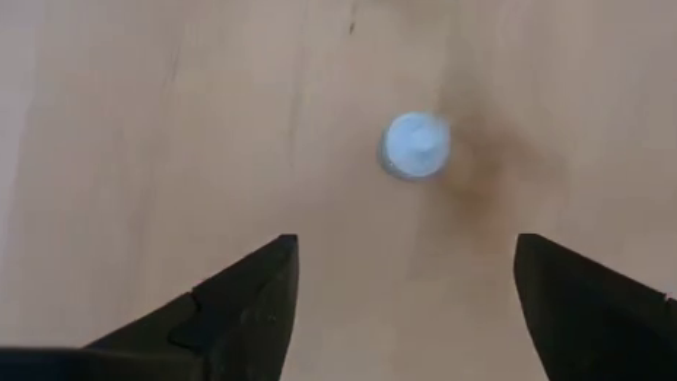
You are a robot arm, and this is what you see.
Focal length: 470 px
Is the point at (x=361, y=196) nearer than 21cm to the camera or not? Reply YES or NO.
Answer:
YES
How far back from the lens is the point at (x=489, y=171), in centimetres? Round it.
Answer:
16cm
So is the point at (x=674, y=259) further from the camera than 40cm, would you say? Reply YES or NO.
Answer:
NO
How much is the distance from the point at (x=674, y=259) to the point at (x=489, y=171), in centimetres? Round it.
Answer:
7cm
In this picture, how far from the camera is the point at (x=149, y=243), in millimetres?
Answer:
162mm
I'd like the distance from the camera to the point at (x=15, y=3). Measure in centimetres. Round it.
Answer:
16cm
